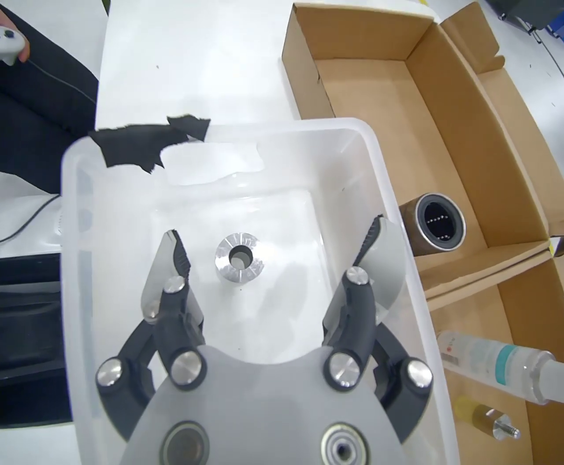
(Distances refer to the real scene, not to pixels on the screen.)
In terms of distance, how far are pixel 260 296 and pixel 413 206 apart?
15.9 centimetres

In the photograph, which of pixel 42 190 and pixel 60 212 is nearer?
pixel 60 212

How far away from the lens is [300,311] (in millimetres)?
205

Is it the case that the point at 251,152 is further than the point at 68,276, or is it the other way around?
the point at 251,152

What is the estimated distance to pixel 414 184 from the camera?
256 mm

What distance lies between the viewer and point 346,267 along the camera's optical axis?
19.5cm

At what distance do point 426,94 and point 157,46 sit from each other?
1.238 ft

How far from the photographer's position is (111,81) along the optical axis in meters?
0.235

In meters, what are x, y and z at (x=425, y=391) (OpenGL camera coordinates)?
(0.050, -0.056, -0.065)

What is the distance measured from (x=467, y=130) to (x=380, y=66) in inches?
6.04

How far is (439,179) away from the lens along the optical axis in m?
0.265

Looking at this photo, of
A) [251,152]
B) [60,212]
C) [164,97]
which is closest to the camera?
[251,152]

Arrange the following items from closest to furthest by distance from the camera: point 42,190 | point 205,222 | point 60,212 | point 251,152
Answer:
point 251,152 → point 205,222 → point 60,212 → point 42,190

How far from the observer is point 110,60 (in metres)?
0.243

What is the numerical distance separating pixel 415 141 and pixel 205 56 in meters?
0.299

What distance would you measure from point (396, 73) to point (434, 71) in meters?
0.051

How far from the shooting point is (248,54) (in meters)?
0.275

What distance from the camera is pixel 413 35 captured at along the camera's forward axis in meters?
0.271

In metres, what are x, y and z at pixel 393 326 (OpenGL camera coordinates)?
(0.080, -0.070, -0.137)

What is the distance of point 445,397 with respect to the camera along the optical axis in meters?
0.109

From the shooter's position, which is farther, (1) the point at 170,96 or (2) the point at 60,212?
(2) the point at 60,212

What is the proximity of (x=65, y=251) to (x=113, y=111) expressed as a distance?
19.9 centimetres

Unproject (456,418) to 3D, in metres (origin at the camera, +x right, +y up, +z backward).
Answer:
(0.194, -0.208, -0.196)
